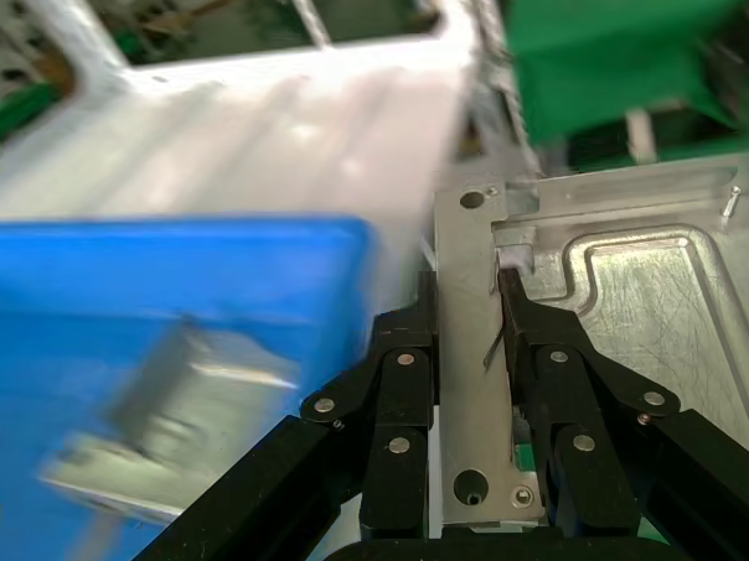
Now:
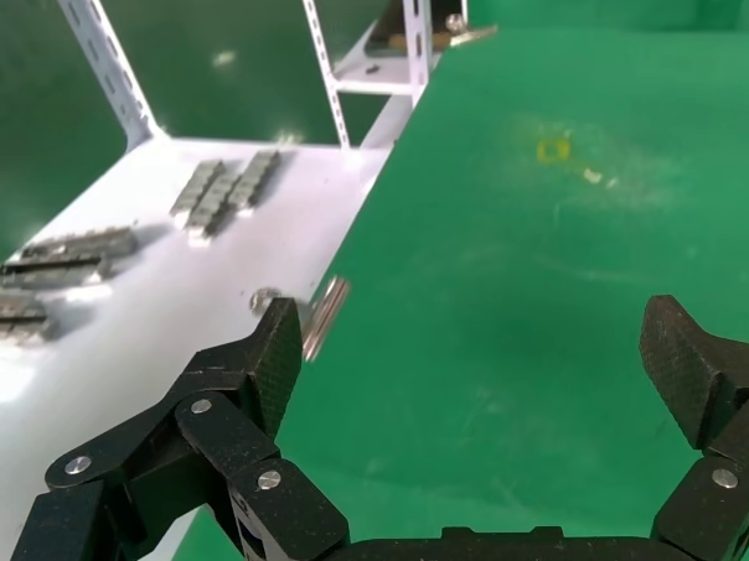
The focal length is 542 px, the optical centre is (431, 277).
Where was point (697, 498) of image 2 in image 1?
on the gripper
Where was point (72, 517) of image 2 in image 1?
on the gripper
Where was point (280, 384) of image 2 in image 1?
on the gripper
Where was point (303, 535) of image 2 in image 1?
on the gripper
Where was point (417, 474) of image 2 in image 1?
out of view
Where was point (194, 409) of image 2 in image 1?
on the gripper
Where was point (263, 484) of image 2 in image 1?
on the gripper
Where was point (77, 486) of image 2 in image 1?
on the gripper
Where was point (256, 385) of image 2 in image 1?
on the gripper
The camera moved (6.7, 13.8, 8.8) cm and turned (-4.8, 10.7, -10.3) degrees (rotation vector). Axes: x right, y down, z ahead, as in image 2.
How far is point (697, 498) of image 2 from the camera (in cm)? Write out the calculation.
In image 1: it moves with the camera, so can't triangulate
Estimated depth ≈ 8.0 cm
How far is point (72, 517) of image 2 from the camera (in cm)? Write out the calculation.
In image 1: it moves with the camera, so can't triangulate
Estimated depth ≈ 8.2 cm
